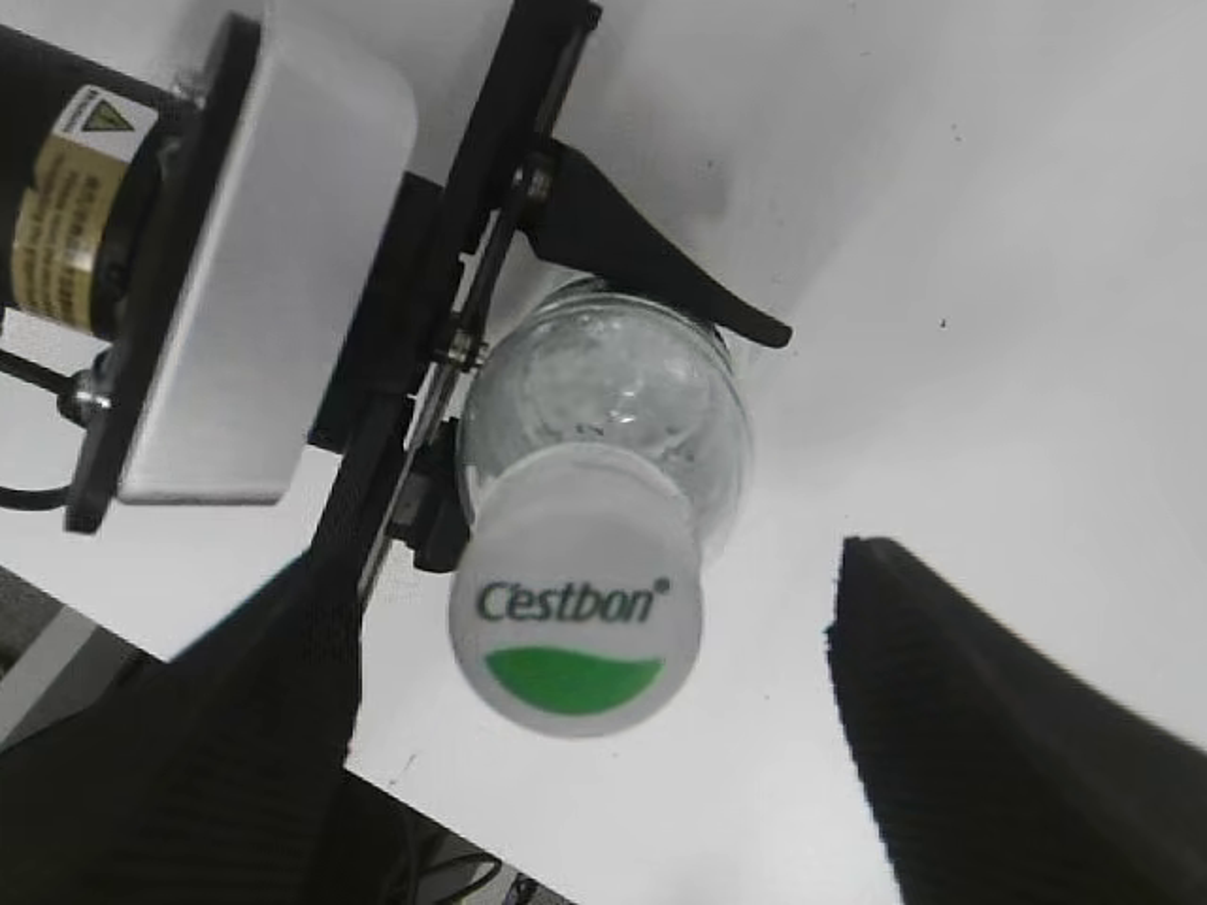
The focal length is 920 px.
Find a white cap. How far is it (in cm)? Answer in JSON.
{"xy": [576, 613], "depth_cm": 11.2}
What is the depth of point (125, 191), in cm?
17.8
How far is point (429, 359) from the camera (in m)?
0.192
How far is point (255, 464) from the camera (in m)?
0.135
